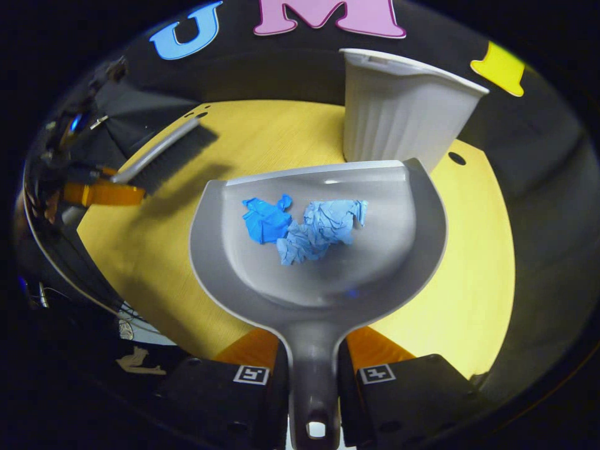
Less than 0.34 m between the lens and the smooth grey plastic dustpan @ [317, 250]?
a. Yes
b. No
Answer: a
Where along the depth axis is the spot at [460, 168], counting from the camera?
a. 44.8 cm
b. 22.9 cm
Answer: b
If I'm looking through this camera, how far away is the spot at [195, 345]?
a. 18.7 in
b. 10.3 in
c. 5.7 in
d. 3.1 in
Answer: c
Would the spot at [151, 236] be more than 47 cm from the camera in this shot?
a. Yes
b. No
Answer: b
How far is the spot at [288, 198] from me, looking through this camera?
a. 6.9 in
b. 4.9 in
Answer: a
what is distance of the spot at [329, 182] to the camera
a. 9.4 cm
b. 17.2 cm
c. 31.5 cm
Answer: b
